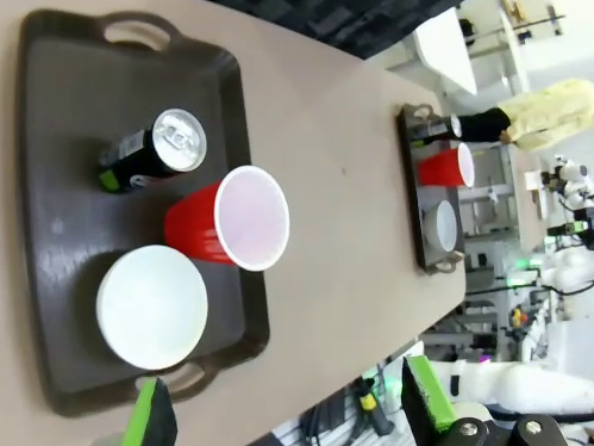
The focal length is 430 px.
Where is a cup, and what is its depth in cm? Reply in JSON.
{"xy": [232, 221], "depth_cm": 44.8}
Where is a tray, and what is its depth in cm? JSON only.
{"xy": [89, 90], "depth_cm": 40.6}
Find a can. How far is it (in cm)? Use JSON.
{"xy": [168, 149], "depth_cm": 33.3}
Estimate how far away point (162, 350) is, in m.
0.376
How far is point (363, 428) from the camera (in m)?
0.942
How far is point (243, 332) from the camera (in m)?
0.523
